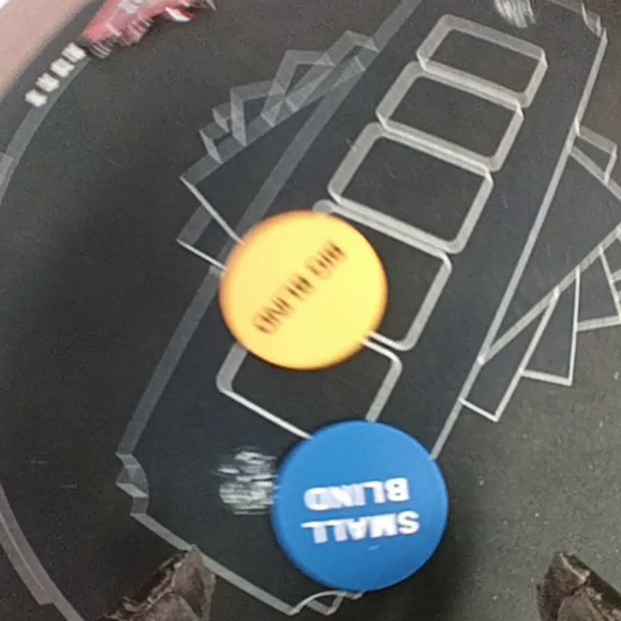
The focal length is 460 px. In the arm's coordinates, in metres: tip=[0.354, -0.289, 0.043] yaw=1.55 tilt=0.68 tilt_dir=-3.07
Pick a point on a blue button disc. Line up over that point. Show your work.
Blue button disc: pixel (360, 506)
Where the gripper would land: (382, 558)
Gap right in the image ~ -0.005 m
Gap up in the image ~ 0.015 m
Image right, in the arm's axes = (cos(yaw), sin(yaw)) = (cos(1.55), sin(1.55)) = (0.021, 1.000)
Image up, in the arm's axes = (-sin(yaw), cos(yaw)) = (-1.000, 0.021)
Move = gap right * image right + gap up * image up = -0.005 * (0.021, 1.000) + 0.015 * (-1.000, 0.021) = (-0.015, -0.005) m
New position = tip + move = (0.354, -0.289) + (-0.015, -0.005) = (0.339, -0.294) m
Length of the move = sqrt((-0.015)**2 + (-0.005)**2) = 0.016 m
Lined up before moving (within 0.02 m)? 0.016 < 0.02, so yes
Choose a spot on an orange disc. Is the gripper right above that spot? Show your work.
Orange disc: pixel (304, 290)
Where the gripper would land: (382, 558)
Gap right in the image ~ -0.023 m
Gap up in the image ~ 0.078 m
Image right, in the arm's axes = (cos(yaw), sin(yaw)) = (cos(1.55), sin(1.55)) = (0.021, 1.000)
Image up, in the arm's axes = (-sin(yaw), cos(yaw)) = (-1.000, 0.021)
Move = gap right * image right + gap up * image up = -0.023 * (0.021, 1.000) + 0.078 * (-1.000, 0.021) = (-0.078, -0.021) m
New position = tip + move = (0.354, -0.289) + (-0.078, -0.021) = (0.276, -0.310) m
Length of the move = sqrt((-0.078)**2 + (-0.021)**2) = 0.081 m
Lined up (within 0.02 m)? 0.081 >= 0.02, so no
